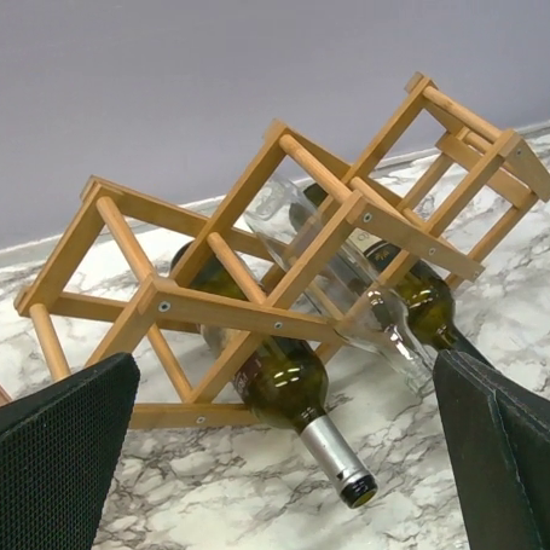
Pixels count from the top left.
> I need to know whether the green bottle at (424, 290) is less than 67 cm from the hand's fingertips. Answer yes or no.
yes
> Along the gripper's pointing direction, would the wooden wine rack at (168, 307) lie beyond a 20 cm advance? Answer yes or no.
no
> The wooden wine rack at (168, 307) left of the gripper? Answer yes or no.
yes
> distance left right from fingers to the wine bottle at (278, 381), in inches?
left 0.7
